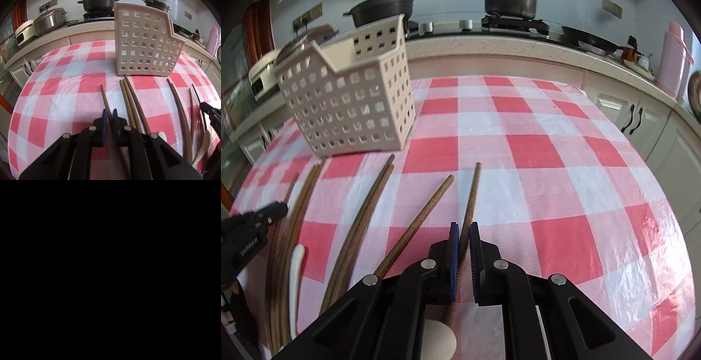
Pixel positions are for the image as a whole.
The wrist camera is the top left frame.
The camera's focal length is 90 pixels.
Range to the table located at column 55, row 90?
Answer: 16.7 cm.
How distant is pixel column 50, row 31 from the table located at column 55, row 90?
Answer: 60.4 cm.
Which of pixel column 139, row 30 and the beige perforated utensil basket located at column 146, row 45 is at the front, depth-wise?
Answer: Pixel column 139, row 30.
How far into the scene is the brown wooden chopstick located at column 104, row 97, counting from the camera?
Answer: 15.1 cm.
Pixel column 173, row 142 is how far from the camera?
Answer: 9.1 cm.
